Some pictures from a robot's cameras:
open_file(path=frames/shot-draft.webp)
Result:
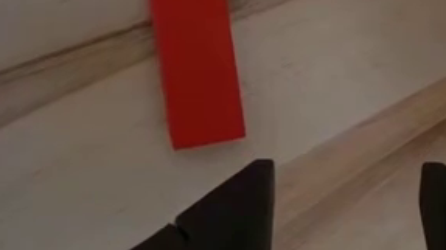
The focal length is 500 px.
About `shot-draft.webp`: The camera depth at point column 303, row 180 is 153 millimetres.
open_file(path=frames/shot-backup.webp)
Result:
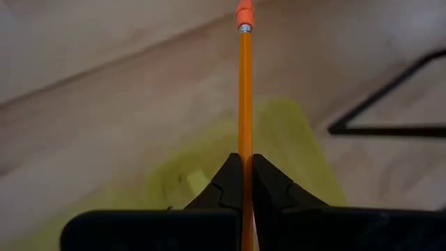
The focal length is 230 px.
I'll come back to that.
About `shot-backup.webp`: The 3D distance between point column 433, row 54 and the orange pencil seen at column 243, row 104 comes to 371 millimetres.
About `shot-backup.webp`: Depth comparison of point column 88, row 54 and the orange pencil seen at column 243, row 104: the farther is point column 88, row 54.
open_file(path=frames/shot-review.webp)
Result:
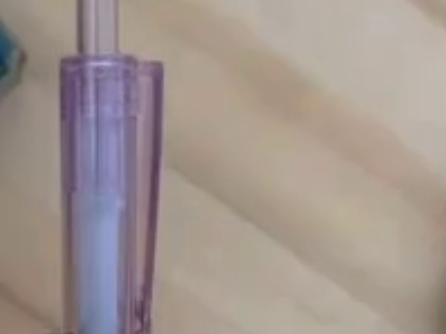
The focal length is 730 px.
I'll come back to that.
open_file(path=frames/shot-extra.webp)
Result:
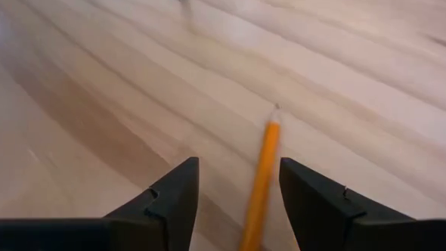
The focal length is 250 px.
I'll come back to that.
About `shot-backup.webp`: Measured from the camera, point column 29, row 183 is 167 millimetres away.
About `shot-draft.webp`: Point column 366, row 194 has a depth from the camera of 158 millimetres.
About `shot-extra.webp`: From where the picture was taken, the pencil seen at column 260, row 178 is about 121 millimetres away.
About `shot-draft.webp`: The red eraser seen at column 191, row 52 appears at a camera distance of 138 millimetres.
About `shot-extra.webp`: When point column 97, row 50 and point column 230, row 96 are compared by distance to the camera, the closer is point column 230, row 96.
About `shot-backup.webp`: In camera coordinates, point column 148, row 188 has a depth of 193 millimetres.
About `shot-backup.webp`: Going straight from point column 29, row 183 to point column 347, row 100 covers 317 millimetres.
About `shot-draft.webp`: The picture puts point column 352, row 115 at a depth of 154 millimetres.
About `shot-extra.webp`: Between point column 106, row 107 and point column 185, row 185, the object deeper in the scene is point column 106, row 107.
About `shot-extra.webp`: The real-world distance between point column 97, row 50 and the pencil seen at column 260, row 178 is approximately 158 millimetres.
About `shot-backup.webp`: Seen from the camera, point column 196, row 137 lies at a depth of 207 millimetres.
